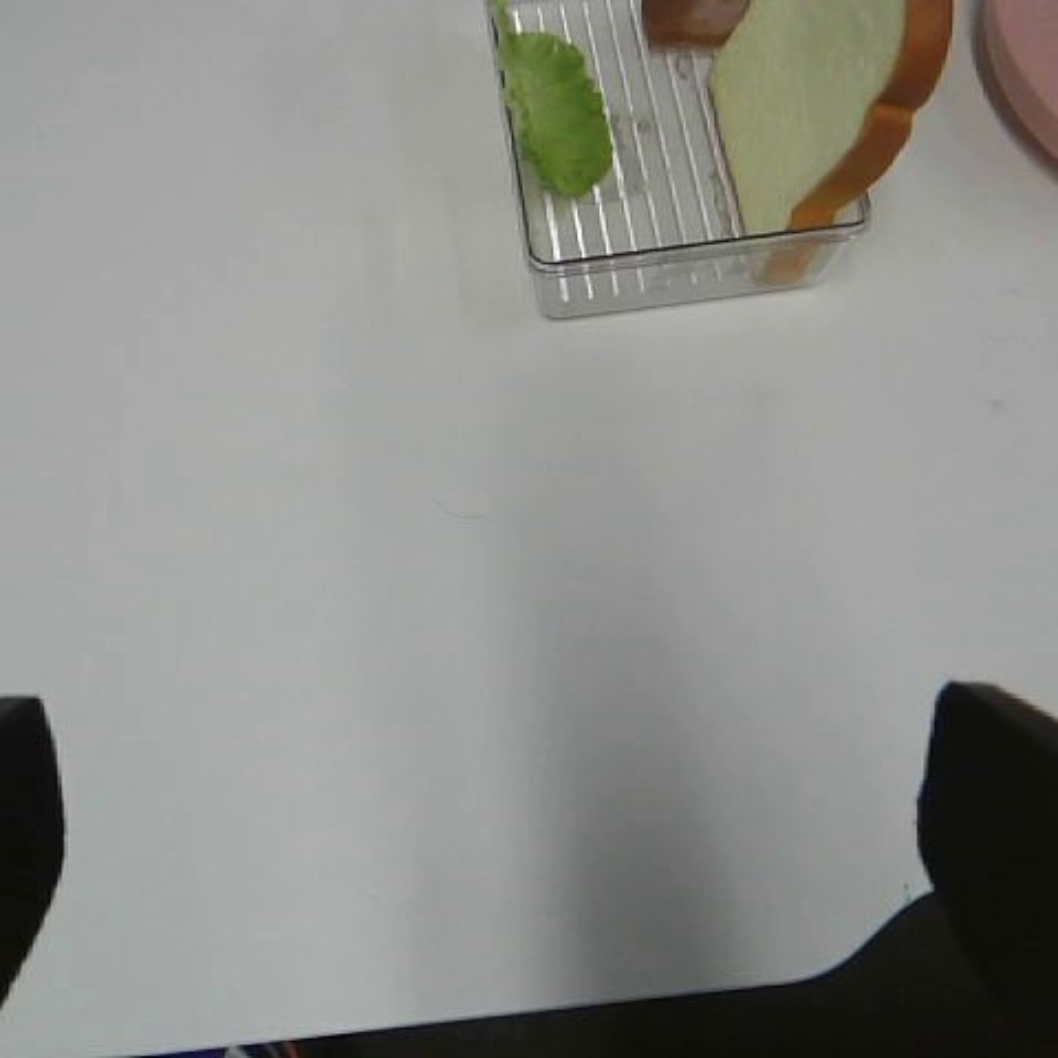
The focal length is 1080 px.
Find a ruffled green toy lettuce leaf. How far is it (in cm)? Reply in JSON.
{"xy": [554, 98], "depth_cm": 45.6}
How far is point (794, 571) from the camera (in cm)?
41.0
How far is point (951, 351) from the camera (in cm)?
43.7
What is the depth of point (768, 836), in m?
0.379
